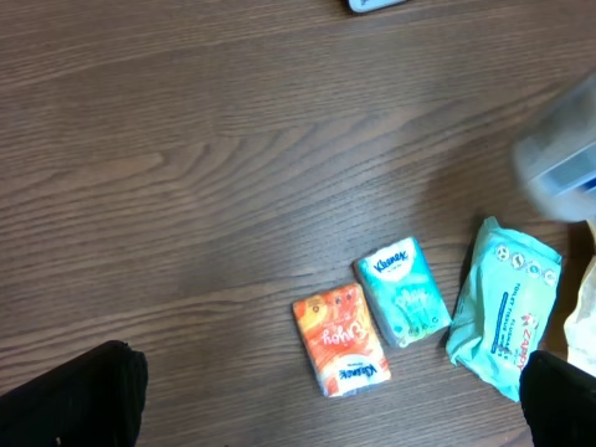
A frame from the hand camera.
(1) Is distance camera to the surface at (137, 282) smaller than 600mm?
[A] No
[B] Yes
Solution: [B]
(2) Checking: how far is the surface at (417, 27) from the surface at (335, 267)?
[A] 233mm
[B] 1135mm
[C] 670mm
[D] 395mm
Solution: [A]
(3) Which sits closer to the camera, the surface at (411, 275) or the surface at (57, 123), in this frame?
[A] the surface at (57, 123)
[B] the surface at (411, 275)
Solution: [B]
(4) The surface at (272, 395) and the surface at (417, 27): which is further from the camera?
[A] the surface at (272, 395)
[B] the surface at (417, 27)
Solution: [B]
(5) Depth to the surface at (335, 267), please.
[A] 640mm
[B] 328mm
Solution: [B]
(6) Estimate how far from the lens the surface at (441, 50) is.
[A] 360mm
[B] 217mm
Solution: [A]
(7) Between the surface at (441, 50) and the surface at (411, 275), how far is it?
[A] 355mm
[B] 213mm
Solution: [B]
